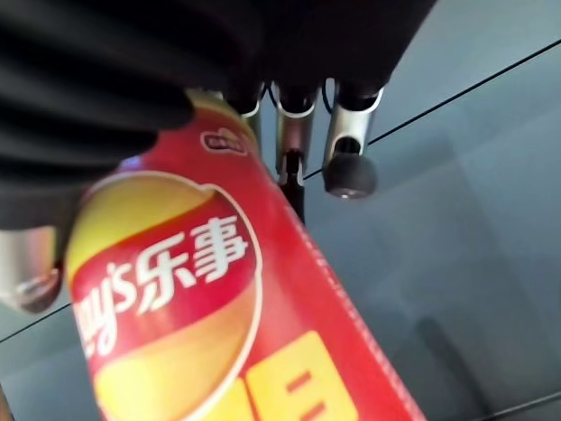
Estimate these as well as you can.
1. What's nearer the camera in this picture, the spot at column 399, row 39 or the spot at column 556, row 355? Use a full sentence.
For the spot at column 399, row 39 versus the spot at column 556, row 355, closer to the camera is the spot at column 399, row 39.
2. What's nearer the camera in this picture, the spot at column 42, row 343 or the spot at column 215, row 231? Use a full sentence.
For the spot at column 42, row 343 versus the spot at column 215, row 231, closer to the camera is the spot at column 215, row 231.
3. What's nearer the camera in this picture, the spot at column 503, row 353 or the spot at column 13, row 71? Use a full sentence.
For the spot at column 503, row 353 versus the spot at column 13, row 71, closer to the camera is the spot at column 13, row 71.
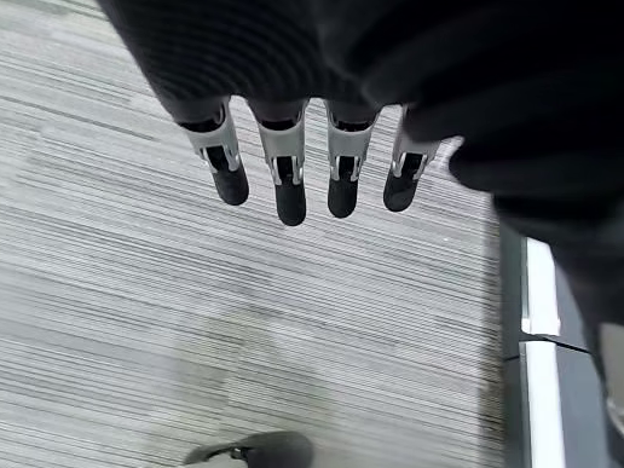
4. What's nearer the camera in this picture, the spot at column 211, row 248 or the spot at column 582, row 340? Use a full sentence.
For the spot at column 211, row 248 versus the spot at column 582, row 340, closer to the camera is the spot at column 582, row 340.
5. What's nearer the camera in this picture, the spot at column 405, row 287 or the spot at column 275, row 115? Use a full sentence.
For the spot at column 405, row 287 versus the spot at column 275, row 115, closer to the camera is the spot at column 275, row 115.
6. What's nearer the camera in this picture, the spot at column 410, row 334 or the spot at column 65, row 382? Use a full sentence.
For the spot at column 410, row 334 versus the spot at column 65, row 382, closer to the camera is the spot at column 65, row 382.
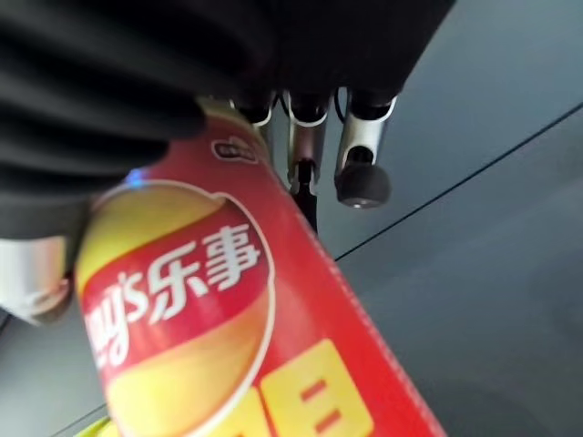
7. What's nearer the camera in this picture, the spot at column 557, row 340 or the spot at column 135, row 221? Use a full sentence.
For the spot at column 557, row 340 versus the spot at column 135, row 221, closer to the camera is the spot at column 135, row 221.
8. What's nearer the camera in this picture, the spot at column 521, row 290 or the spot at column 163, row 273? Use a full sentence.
For the spot at column 521, row 290 versus the spot at column 163, row 273, closer to the camera is the spot at column 163, row 273.
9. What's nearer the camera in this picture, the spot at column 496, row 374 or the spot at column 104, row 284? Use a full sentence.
For the spot at column 496, row 374 versus the spot at column 104, row 284, closer to the camera is the spot at column 104, row 284.
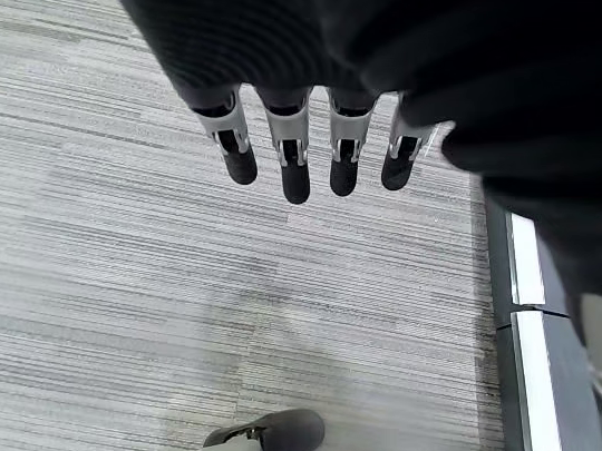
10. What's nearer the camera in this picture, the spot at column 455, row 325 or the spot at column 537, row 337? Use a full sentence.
For the spot at column 455, row 325 versus the spot at column 537, row 337, closer to the camera is the spot at column 537, row 337.
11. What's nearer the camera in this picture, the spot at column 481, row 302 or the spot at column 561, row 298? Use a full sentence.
For the spot at column 481, row 302 versus the spot at column 561, row 298, closer to the camera is the spot at column 561, row 298.
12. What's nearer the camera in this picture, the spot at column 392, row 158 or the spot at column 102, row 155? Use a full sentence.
For the spot at column 392, row 158 versus the spot at column 102, row 155, closer to the camera is the spot at column 392, row 158.
